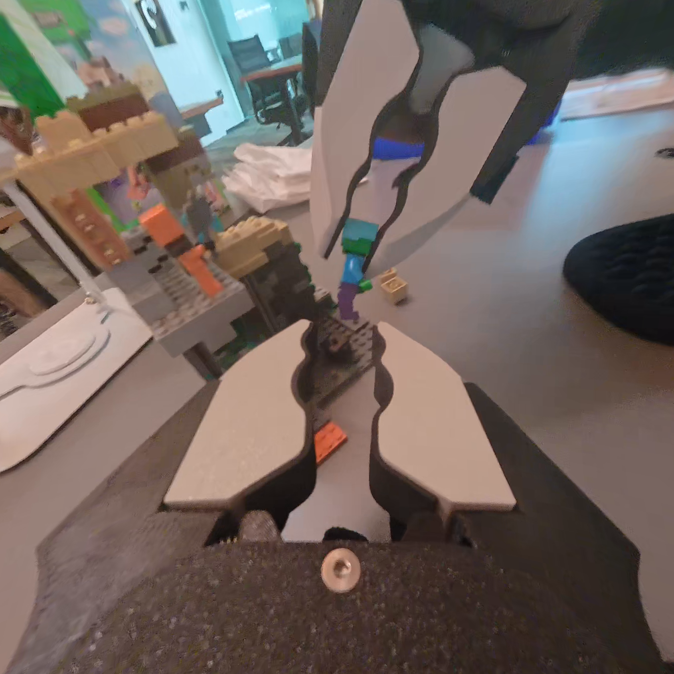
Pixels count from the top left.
greater camera distance (the surface at (452, 345), the surface at (323, 100)): surface at (452, 345)
the surface at (51, 102) z-depth (centimeters): 15
the surface at (199, 18) z distance from camera (centimeters): 495
the surface at (51, 102) to the surface at (358, 265) straight line (centimeters): 15
